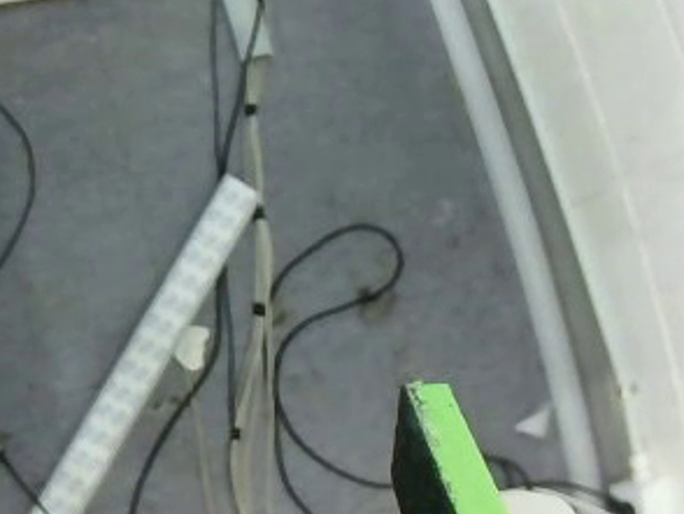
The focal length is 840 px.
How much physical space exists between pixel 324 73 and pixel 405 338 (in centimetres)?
44.0

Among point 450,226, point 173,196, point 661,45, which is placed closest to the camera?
point 661,45

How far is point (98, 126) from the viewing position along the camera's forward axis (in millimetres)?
1194

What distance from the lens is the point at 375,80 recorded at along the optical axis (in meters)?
1.376

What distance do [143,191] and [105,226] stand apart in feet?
0.251

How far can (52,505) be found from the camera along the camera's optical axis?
1079mm

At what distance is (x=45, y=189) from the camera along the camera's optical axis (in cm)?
115.1

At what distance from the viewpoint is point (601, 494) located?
1.349m

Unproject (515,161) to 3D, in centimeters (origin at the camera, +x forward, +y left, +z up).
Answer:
(142.2, -29.8, 15.8)

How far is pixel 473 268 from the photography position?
138.1 centimetres

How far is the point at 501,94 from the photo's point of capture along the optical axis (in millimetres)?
1424

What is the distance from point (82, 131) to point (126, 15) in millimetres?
204

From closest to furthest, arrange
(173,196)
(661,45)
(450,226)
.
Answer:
(661,45)
(173,196)
(450,226)

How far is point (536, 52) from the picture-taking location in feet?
4.431

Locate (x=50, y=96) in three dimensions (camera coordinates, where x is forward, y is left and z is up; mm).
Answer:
(1174, 425, 235)

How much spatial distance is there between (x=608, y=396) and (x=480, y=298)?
276 millimetres

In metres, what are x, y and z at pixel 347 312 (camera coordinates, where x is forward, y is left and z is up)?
(1.289, -0.010, -0.085)

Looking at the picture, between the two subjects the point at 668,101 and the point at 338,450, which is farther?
the point at 338,450

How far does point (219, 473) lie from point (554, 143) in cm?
74.5

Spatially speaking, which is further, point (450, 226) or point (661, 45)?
point (450, 226)

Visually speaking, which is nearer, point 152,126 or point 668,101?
point 668,101

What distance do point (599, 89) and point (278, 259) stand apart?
554mm

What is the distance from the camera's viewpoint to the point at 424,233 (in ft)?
4.458
